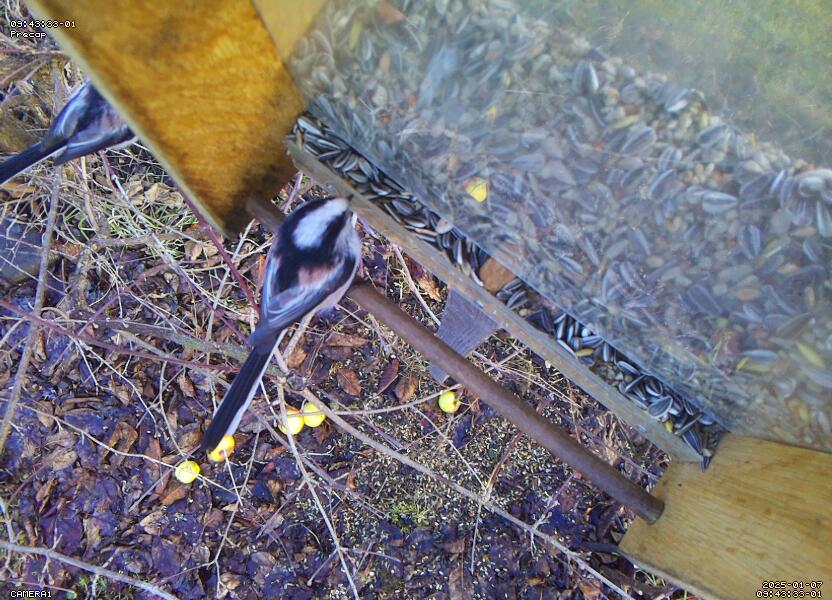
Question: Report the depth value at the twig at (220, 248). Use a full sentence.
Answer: The camera is separated from the twig at (220, 248) by 42.0 cm.

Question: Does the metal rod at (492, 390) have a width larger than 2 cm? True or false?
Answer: False

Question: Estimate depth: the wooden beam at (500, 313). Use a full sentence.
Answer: The camera sees the wooden beam at (500, 313) at a depth of 36.2 cm.

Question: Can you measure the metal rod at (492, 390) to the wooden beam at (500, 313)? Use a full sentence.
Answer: Going straight from the metal rod at (492, 390) to the wooden beam at (500, 313) covers 3.7 cm.

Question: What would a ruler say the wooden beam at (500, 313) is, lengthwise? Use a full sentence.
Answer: The estimated length of the wooden beam at (500, 313) is 23.5 cm.

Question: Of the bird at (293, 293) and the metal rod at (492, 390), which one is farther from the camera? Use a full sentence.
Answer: Comparing the metal rod at (492, 390) with the bird at (293, 293), the object at greater depth is the bird.

